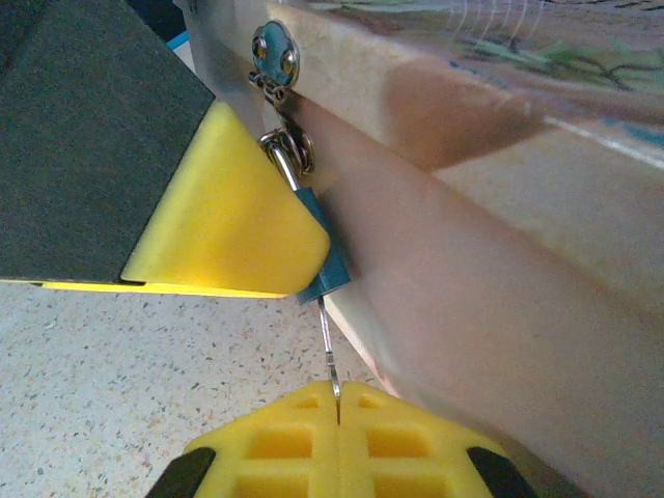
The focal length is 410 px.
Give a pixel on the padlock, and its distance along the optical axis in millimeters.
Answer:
[332,272], 102 millimeters

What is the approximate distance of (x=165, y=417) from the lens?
0.190 meters

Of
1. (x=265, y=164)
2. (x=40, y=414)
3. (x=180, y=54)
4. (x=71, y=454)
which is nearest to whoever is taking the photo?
(x=265, y=164)

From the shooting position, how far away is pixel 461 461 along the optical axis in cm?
6.0

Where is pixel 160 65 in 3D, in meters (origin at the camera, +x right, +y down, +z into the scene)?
(-0.030, -0.033, 0.071)

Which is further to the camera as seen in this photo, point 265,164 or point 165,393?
point 165,393

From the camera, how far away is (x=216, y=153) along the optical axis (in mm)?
74

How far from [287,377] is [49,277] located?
132mm

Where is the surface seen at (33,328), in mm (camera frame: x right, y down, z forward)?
(-194, 49, 260)

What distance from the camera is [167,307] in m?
0.236

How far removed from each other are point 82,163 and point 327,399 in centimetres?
6.2

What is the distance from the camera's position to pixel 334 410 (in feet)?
0.252

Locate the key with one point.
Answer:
(327, 342)

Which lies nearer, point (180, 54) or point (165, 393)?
point (165, 393)

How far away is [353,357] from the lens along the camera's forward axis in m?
0.181

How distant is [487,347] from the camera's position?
64 mm

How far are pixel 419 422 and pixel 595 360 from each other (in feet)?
0.111

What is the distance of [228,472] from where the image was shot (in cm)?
5.9

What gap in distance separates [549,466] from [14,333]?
31.6cm
